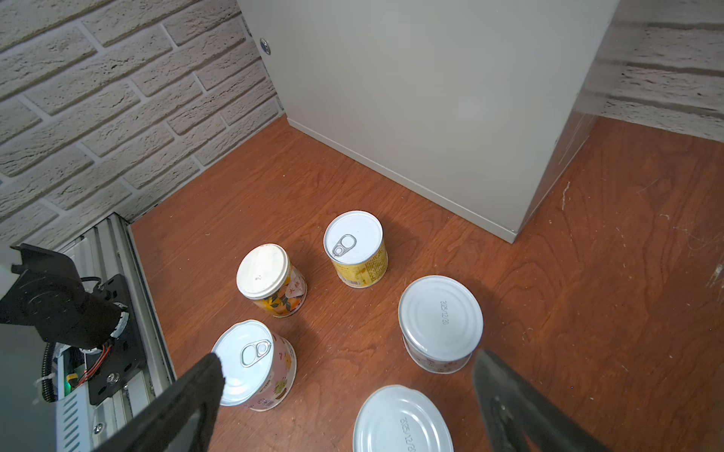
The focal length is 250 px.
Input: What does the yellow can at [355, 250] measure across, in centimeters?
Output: 6.9 centimeters.
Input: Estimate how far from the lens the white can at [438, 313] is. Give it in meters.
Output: 0.241 meters.
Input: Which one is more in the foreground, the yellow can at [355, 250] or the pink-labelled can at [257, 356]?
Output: The pink-labelled can.
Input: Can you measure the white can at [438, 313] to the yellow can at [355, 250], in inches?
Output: 4.4 inches.
